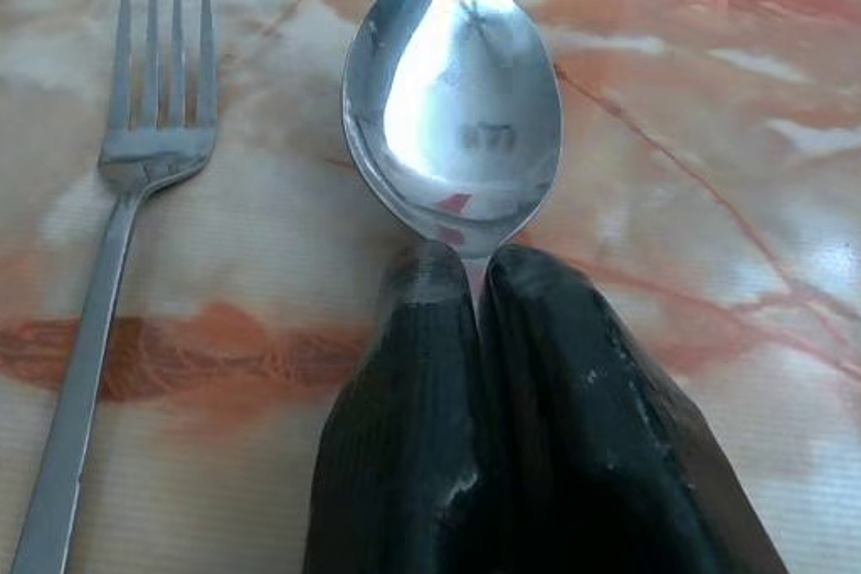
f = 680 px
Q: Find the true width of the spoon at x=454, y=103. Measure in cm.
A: Probably around 4.8 centimetres.
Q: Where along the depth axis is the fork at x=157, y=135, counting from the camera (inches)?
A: Estimated at 5.6 inches.
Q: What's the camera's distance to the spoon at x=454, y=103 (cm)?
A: The camera is 12.9 centimetres from the spoon at x=454, y=103.
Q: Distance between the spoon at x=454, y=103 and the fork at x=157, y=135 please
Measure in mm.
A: Somewhere around 64 millimetres.
